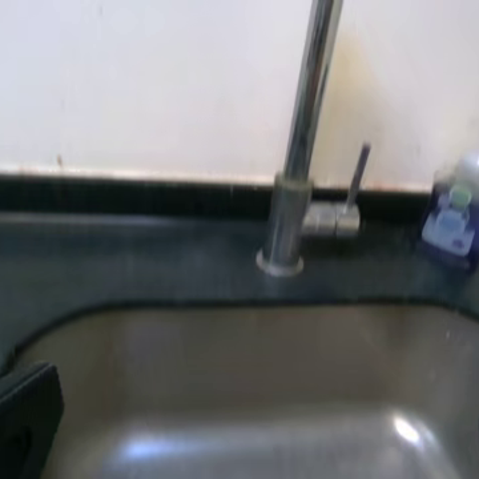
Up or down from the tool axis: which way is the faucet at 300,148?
down
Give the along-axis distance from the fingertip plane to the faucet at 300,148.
31.2 centimetres
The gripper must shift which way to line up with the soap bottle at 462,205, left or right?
right
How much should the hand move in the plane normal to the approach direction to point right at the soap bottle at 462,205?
20.0 centimetres to the right, 11.1 centimetres down
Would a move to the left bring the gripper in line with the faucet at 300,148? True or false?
false
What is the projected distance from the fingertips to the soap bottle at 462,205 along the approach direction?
36.9 centimetres
